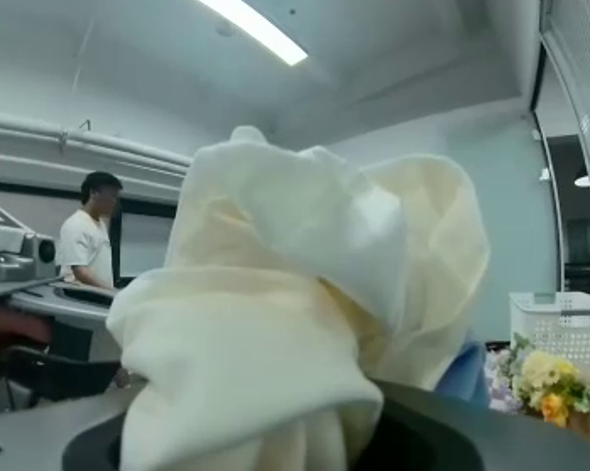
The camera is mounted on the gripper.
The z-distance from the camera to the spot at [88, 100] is 70 in.
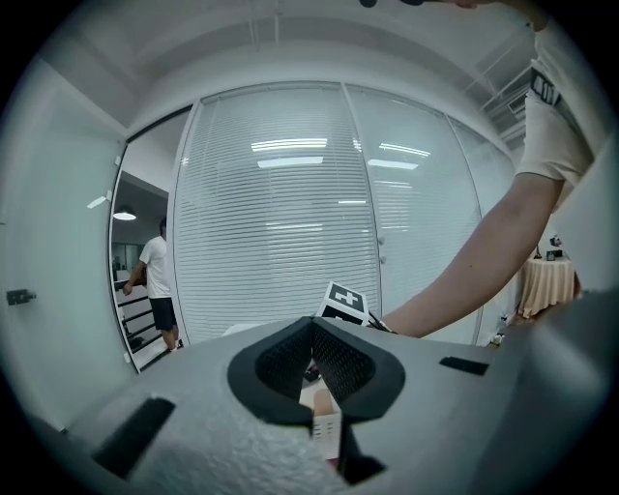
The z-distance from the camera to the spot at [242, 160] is 27 in.
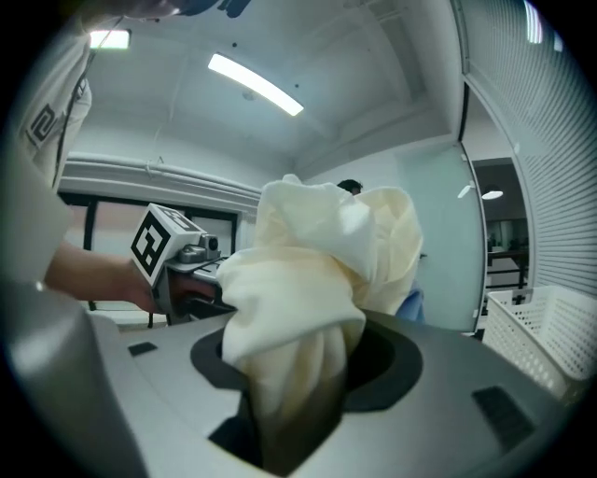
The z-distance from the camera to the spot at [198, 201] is 72 in.
